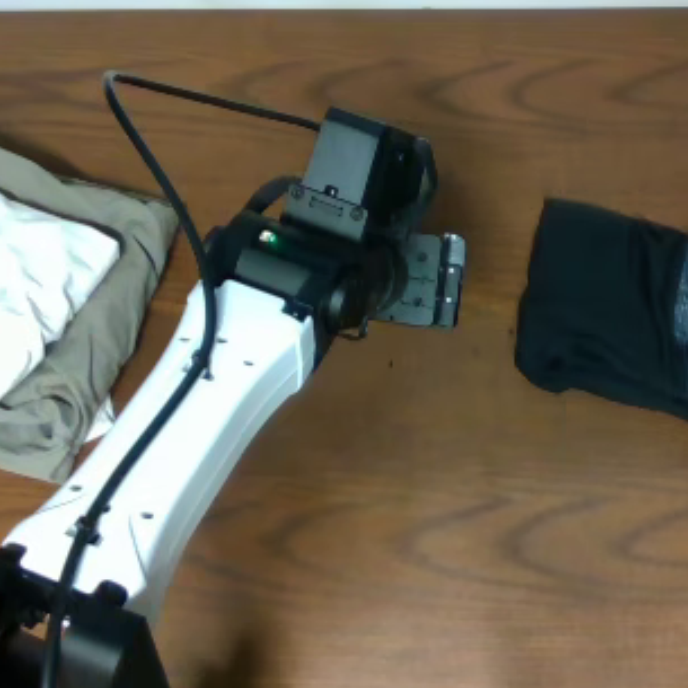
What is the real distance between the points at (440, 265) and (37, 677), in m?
0.37
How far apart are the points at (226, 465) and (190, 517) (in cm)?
3.5
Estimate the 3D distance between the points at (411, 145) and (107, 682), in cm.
35.3
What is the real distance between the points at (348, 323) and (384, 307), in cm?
14.4
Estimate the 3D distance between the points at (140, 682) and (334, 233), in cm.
27.2
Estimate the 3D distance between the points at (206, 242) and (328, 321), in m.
0.08
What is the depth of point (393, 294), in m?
0.70
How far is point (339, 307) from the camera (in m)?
0.55
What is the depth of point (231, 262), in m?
0.54
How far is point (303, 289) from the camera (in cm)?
53.0
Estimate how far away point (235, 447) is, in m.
0.51
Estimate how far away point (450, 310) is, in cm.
73.1
